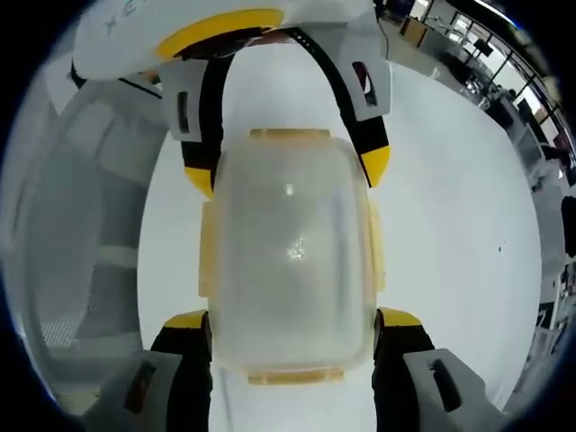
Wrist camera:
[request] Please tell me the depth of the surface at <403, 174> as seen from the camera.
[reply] about 22.1cm
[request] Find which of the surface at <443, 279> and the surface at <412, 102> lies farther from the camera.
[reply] the surface at <412, 102>
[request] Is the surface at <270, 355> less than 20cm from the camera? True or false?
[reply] true
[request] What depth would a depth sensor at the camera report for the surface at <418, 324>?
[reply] about 7.4cm
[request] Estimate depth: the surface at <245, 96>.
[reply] about 24.7cm
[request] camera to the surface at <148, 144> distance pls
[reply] about 21.3cm
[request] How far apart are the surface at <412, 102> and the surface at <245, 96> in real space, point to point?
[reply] about 32.8cm
